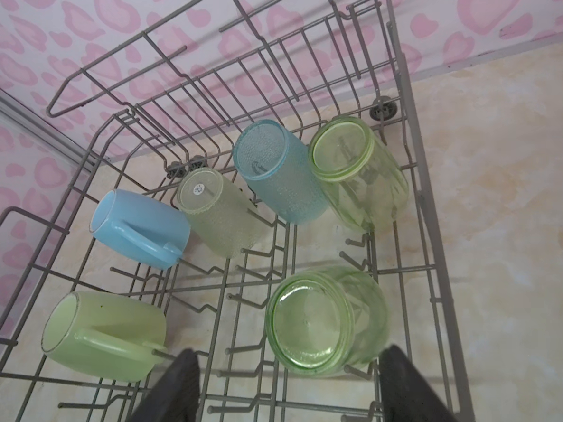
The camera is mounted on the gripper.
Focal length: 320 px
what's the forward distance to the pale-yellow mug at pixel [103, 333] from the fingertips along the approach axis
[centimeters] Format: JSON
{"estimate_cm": 16.8}
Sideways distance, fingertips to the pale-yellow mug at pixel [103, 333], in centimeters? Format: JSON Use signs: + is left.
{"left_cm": 18.5}
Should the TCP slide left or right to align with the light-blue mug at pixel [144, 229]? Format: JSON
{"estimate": "left"}
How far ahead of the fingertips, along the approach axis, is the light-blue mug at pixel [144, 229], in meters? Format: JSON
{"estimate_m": 0.278}
